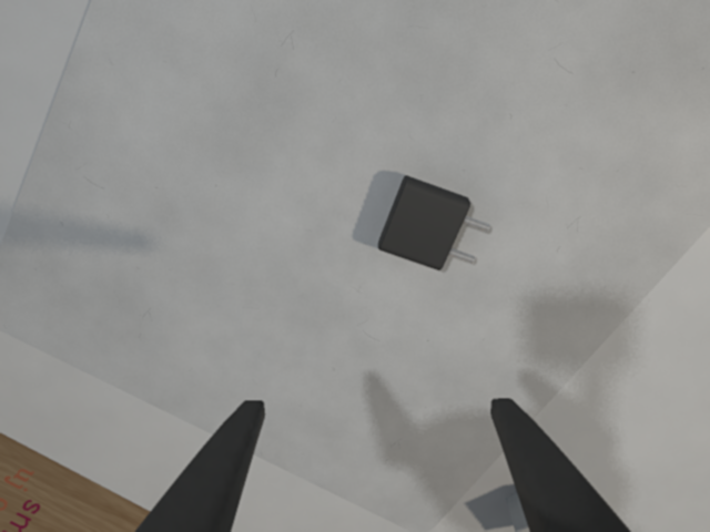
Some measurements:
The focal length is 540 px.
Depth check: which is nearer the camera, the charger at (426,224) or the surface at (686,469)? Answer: The charger at (426,224).
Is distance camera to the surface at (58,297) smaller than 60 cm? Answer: Yes.
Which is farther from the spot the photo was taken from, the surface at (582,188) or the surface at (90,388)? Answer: The surface at (90,388).
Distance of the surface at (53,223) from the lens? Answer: Around 29.5 cm.
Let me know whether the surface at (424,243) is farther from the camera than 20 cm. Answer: Yes.
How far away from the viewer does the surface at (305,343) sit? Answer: Around 31.8 cm.
